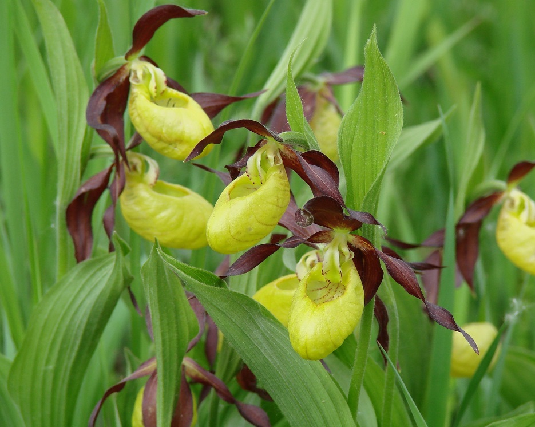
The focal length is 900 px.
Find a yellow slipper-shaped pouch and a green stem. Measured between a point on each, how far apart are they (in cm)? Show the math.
Yellow slipper-shaped pouch: pixel (248, 210), depth: about 30.2 cm
Green stem: pixel (361, 359), depth: about 31.4 cm
Gap across the image: about 6.5 cm
Depth gap = 31.4 - 30.2 = 1.2 cm
Total distance = sqrt(gap across the image^2 + depth gap^2) = sqrt(6.5^2 + 1.2^2) = 6.6 cm
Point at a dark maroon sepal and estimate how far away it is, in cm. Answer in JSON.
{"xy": [415, 291], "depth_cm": 30.1}
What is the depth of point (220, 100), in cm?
40.2
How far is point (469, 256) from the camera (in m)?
0.47
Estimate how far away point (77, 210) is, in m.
0.40
